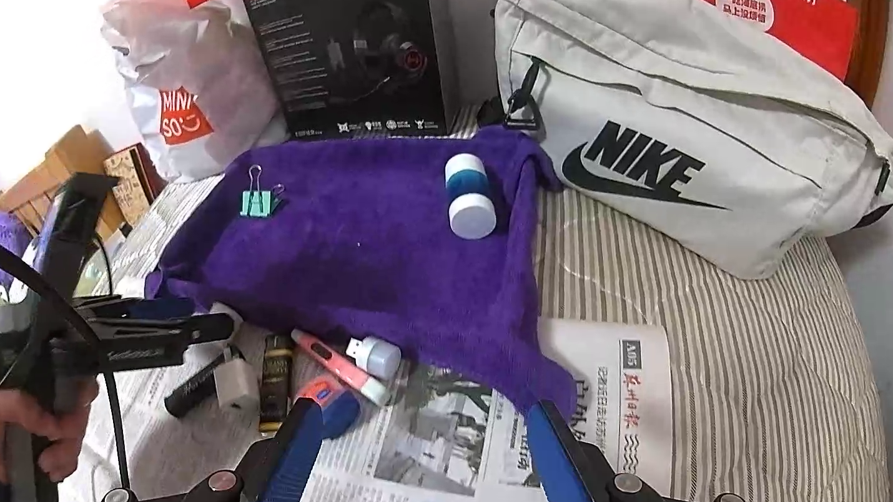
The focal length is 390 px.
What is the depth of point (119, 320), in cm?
17.9
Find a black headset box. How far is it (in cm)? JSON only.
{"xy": [355, 45], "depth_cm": 33.7}
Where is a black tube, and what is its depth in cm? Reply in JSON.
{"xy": [193, 385], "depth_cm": 25.3}
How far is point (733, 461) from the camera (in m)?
0.17
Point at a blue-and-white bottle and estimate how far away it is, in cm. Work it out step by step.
Pixel: (469, 198)
Opposite edges: (449, 199), (491, 192)
Size in pixels = √((491 - 449)² + (199 - 192)²) = 43 px
Actual size ≈ 3.3 cm
Depth = focal length × actual size / size in pixels = 390 × 3.3 / 43 = 29.9 cm
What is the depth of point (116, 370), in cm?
15.3
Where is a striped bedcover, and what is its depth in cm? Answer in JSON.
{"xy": [730, 382], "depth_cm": 20.2}
